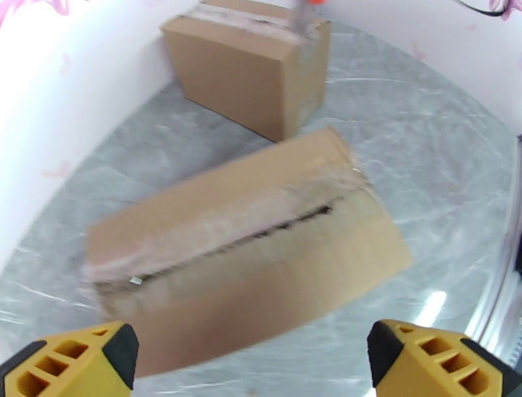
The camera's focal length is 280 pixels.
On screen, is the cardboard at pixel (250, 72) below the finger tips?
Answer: no
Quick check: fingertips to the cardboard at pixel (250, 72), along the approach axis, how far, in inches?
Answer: 11.6
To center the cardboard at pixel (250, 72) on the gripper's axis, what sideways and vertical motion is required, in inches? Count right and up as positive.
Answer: (-0.2, 3.4)
